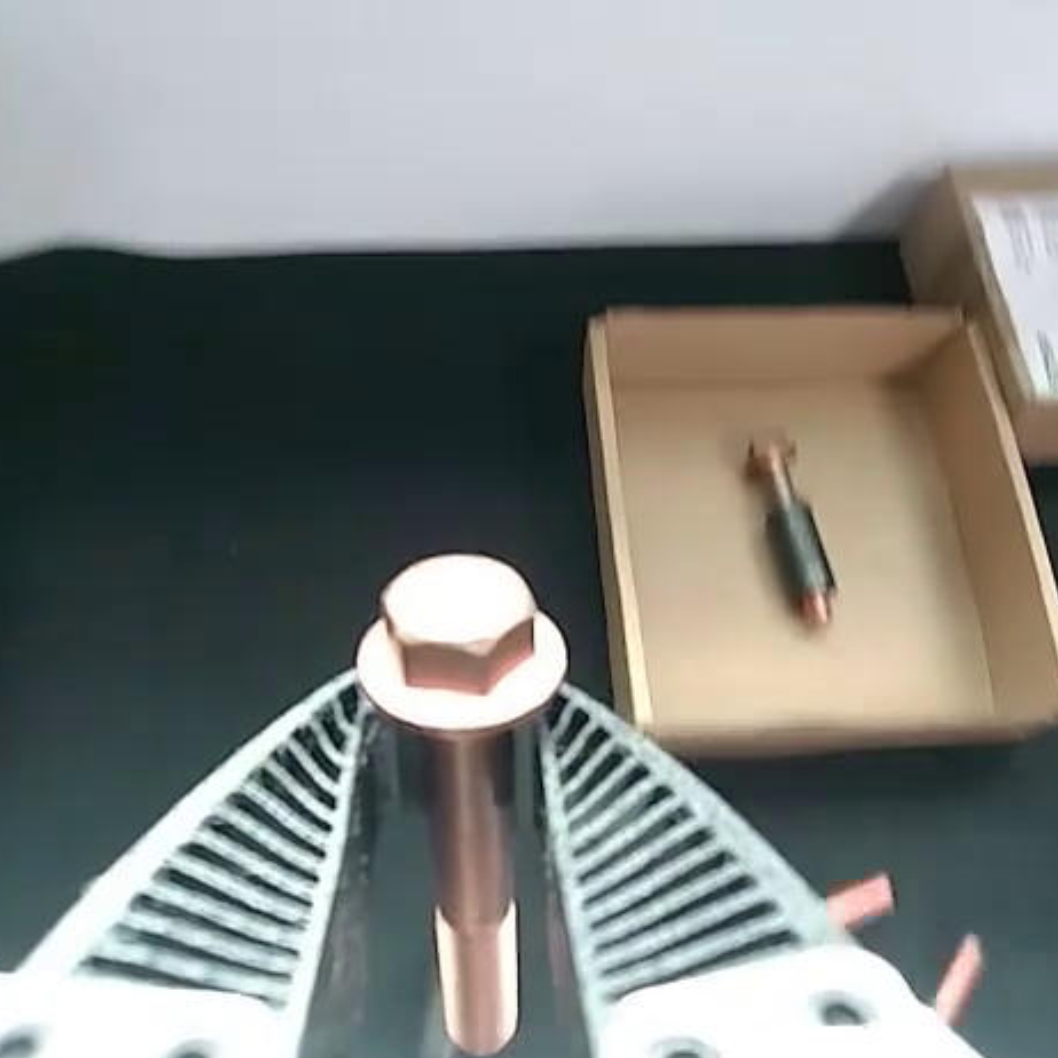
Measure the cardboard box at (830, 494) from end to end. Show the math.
Physical size ≈ 16.2 cm
Edges: (819, 307), (846, 746)
Size in the image = √((846 − 819)² + (746 − 307)²) = 440 px
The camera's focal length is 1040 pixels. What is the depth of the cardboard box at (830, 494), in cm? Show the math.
Distance = focal length × physical size ÷ size in the image = 1040 × 16.2 ÷ 440 = 38.3 cm
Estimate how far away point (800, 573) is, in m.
0.384
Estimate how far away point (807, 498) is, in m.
0.404
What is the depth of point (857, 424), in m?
0.421
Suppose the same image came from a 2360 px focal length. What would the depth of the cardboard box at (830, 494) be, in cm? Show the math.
Distance = focal length × physical size ÷ size in the image = 2360 × 16.2 ÷ 440 = 86.9 cm
